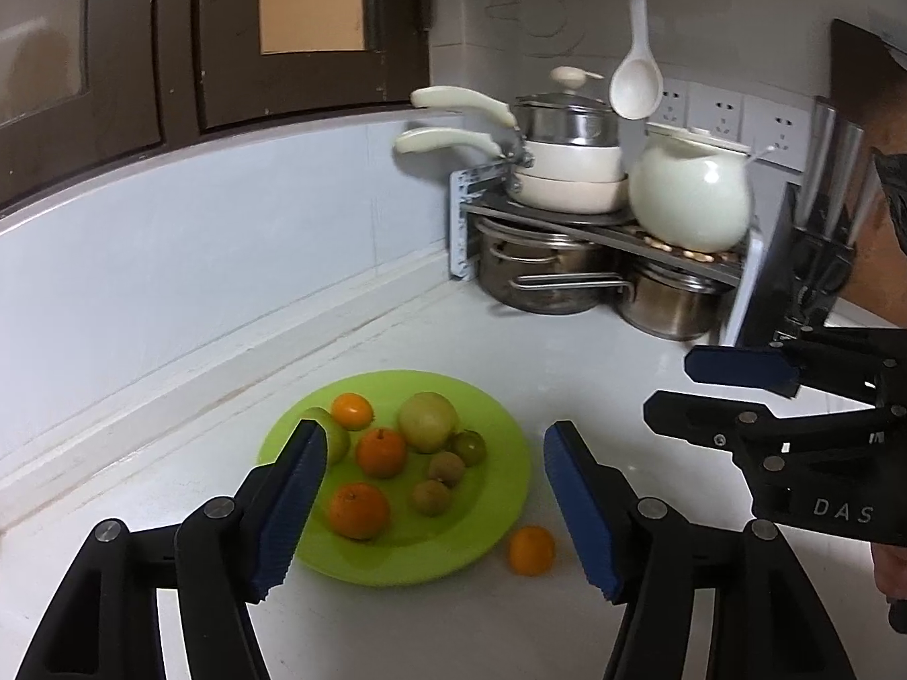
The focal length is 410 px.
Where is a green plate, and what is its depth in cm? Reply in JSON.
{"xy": [419, 548], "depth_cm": 25.1}
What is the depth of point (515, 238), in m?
0.49
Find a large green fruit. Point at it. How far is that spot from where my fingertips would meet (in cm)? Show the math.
Where the fingertips would meet: at (435, 428), depth ≈ 13.1 cm
Large green fruit: at (426, 415), depth ≈ 31.9 cm
Ahead = object depth - fingertip depth = 31.9 - 13.1 = 18.8 cm
Right of the fingertips ≈ -0.7 cm
Down from the fingertips ≈ 3.9 cm
Straight-line distance = √(ahead² + right² + down²) = √(18.8² + (-0.7)² + 3.9²) = 19.2 cm
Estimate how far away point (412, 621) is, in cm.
21.2
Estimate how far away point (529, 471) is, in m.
0.30
